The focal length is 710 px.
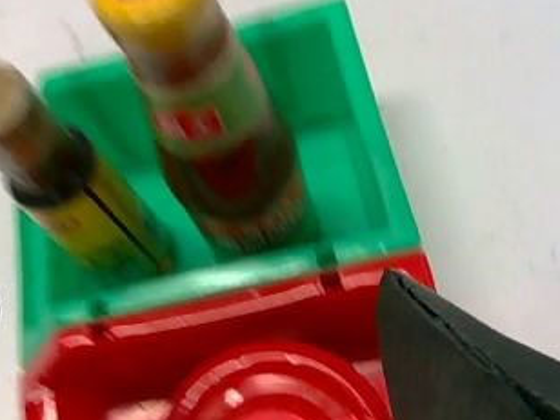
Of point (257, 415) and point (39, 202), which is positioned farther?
point (39, 202)

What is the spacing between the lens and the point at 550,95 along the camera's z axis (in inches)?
14.50

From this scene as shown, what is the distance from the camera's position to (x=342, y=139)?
14.53 inches

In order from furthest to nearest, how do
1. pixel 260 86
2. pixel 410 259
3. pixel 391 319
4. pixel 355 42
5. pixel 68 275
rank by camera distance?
pixel 68 275, pixel 355 42, pixel 410 259, pixel 260 86, pixel 391 319

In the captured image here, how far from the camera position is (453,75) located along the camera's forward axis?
380mm

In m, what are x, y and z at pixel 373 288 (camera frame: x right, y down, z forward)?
(0.033, 0.028, 0.258)

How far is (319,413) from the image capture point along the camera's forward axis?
0.186 metres

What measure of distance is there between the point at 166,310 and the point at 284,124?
82mm

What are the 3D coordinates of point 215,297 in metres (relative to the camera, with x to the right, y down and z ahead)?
(-0.024, 0.032, 0.265)

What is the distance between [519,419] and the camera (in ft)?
0.277

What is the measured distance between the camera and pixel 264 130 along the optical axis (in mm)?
241

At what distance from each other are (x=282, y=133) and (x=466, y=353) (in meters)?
0.164

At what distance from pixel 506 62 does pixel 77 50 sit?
244 millimetres

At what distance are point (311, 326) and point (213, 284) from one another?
43 millimetres

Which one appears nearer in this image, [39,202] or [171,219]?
[39,202]

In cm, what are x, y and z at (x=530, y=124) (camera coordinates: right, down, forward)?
(12.3, -4.2, 36.3)

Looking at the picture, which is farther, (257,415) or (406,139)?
(406,139)

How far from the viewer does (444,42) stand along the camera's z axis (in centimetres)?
38.9

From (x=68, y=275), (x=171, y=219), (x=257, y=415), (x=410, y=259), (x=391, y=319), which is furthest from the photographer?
(x=171, y=219)

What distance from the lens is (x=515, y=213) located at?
0.345 m

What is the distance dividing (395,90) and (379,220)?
4.85 inches

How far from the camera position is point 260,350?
0.197 m

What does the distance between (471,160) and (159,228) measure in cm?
15.7
